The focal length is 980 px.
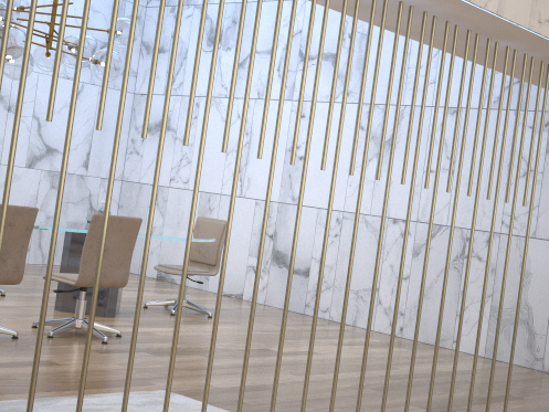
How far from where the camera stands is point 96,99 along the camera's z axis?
13.4 metres

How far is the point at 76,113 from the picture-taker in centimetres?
1317

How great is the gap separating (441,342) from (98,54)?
15.2ft

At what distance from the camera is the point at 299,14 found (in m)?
11.9

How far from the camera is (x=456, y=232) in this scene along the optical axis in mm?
10214

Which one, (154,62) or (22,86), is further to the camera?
(154,62)

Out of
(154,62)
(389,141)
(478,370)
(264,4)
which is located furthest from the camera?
(264,4)

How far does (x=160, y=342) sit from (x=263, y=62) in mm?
5207

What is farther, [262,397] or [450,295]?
[450,295]

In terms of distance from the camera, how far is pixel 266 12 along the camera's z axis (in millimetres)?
12282

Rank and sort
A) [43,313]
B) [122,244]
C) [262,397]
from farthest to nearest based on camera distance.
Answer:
[122,244], [262,397], [43,313]

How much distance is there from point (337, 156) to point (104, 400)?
6.46 ft

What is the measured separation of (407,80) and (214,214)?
3235 mm

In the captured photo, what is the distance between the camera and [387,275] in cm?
1075

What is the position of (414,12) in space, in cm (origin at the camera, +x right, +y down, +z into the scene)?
(83, -115, 581)

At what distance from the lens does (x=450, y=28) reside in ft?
20.1

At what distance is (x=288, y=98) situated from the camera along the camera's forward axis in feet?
39.1

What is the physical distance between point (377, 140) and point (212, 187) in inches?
103

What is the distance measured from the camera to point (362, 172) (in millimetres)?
5230

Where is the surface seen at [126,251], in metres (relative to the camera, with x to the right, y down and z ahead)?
(-1.18, 0.36, 7.79)

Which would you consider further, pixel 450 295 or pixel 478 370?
pixel 450 295

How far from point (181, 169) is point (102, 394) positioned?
24.5 ft

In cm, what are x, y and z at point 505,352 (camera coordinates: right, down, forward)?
(227, 144, 974)
